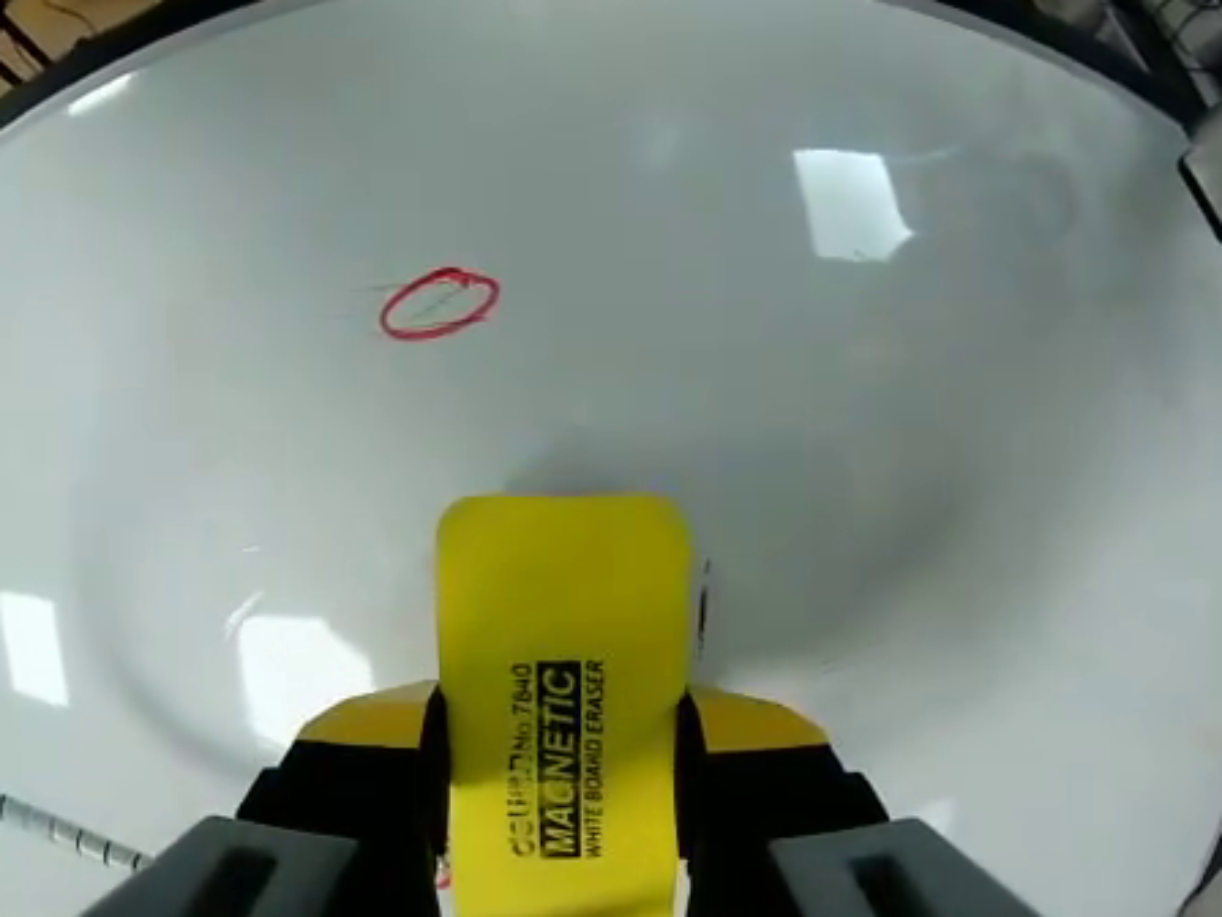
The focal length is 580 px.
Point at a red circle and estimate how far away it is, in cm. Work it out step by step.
Pixel: (440, 304)
Edge pixels: (381, 322), (497, 283)
Apparent size = √((497 − 381)² + (322 − 283)²) = 122 px
Real size ≈ 3.3 cm
Depth = focal length × real size ÷ apparent size = 580 × 3.3 ÷ 122 = 15.7 cm
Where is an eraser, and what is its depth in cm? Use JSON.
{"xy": [565, 705], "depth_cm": 9.6}
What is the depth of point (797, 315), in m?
0.146
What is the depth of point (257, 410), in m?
0.145
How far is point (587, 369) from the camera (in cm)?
14.5
